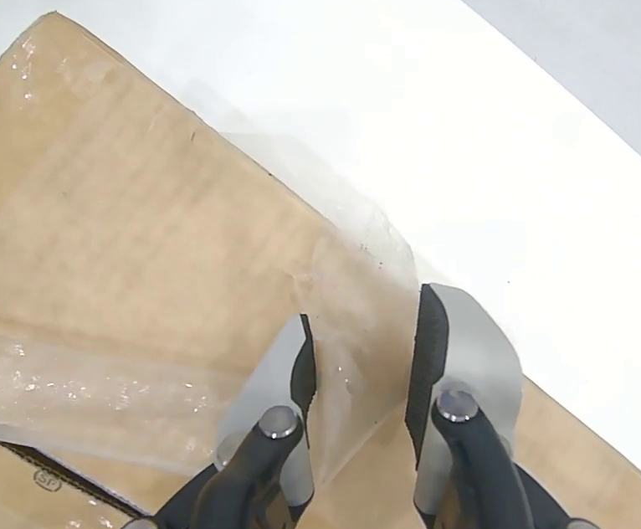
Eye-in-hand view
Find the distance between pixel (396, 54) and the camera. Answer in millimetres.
305 mm.
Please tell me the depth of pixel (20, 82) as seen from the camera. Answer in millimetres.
158 mm.
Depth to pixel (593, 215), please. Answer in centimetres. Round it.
30 cm.
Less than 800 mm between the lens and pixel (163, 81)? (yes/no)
Yes.
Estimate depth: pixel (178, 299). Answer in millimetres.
161 mm.
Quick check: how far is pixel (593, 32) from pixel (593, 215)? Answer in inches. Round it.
34 in.
